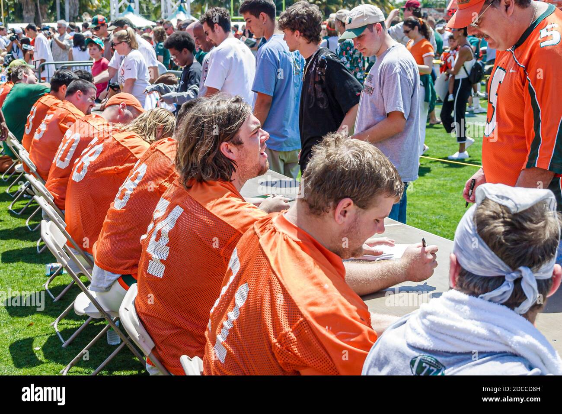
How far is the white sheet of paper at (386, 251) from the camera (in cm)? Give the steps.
Edge pixels: (354, 258), (403, 253)
True size ≈ 22.2 cm
Size in the image = √((403 − 354)² + (258 − 253)²) = 49 px
Focal length ≈ 570 px
Depth = focal length × true size / size in the image = 570 × 22.2 / 49 = 258.2 cm
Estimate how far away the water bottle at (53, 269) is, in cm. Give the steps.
Edge pixels: (45, 273), (66, 270)
True size ≈ 18.8 cm
Size in the image = √((66 − 45)² + (273 − 270)²) = 21 px
Depth = focal length × true size / size in the image = 570 × 18.8 / 21 = 510.3 cm
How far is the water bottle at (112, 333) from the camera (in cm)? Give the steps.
Edge pixels: (116, 321), (118, 344)
True size ≈ 16.4 cm
Size in the image = √((118 − 116)² + (344 − 321)²) = 23 px
Depth = focal length × true size / size in the image = 570 × 16.4 / 23 = 406.4 cm
